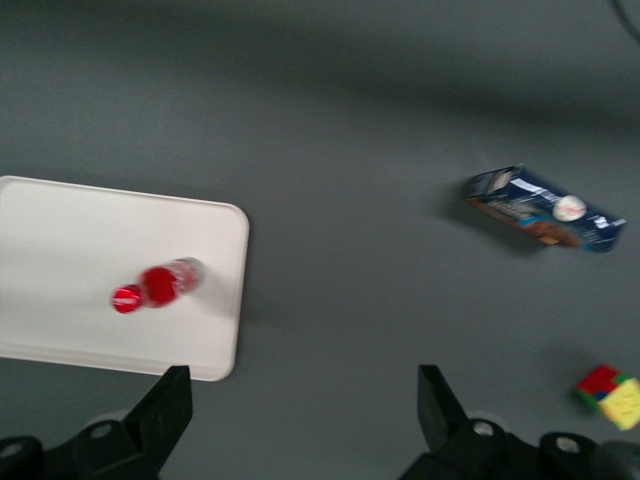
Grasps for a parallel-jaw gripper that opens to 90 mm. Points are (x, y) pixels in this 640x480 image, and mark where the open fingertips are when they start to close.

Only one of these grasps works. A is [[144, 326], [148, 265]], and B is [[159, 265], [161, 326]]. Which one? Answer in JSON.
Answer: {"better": "A", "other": "slips"}

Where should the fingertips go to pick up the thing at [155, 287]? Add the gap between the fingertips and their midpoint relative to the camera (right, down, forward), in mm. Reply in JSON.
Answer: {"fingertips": [[134, 266], [161, 314]], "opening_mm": 61, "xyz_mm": [-197, 56, 428]}

